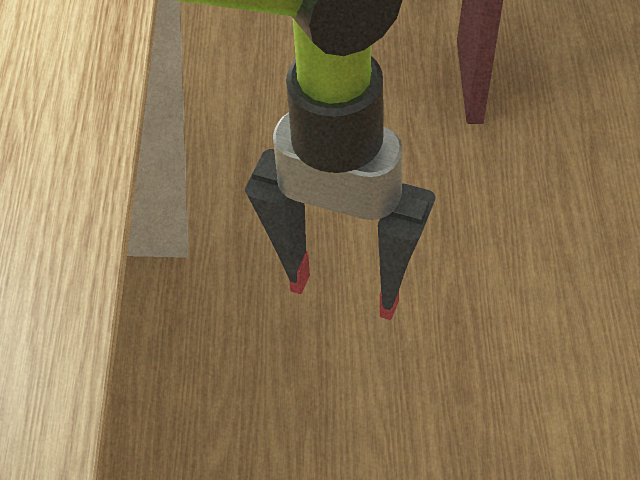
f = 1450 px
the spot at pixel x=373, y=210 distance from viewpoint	0.8 m.
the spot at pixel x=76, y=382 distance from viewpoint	1.3 m.
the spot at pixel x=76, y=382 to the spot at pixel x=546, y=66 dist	1.6 m.
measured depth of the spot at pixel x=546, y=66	2.7 m.
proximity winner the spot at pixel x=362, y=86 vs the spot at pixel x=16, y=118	The spot at pixel x=362, y=86.
